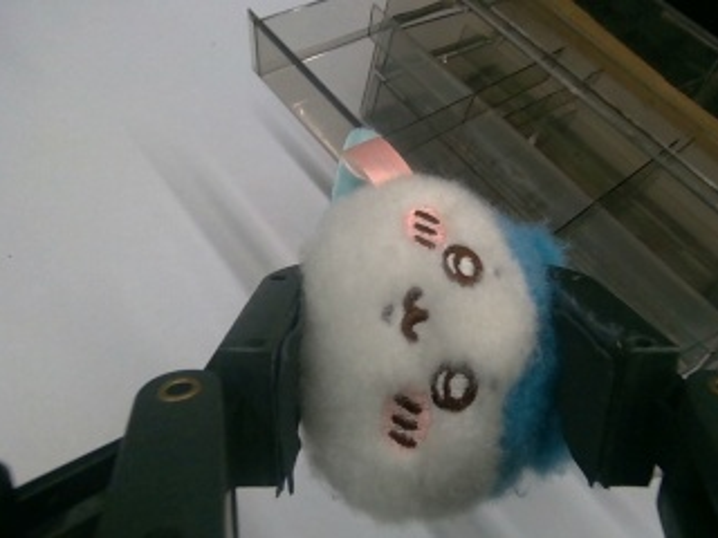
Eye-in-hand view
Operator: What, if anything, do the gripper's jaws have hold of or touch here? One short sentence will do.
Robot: The gripper is holding a fluffy white and blue plush toy with an embroidered face.
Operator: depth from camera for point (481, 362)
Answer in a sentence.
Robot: From the lens, point (481, 362) is about 6.6 centimetres away.
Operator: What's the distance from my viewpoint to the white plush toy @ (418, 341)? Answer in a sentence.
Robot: Looking through the camera, the white plush toy @ (418, 341) is about 6.6 centimetres away.
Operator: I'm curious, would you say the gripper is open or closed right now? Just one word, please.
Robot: Closed
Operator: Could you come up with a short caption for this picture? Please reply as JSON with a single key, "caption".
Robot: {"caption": "A fluffy white and blue plush toy held sideways between two dark gripper jaws, near a clear compartment tray"}
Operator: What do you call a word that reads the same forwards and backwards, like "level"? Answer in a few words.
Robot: A palindrome
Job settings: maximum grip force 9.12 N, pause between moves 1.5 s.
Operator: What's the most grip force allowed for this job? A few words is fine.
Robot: 9.12 N
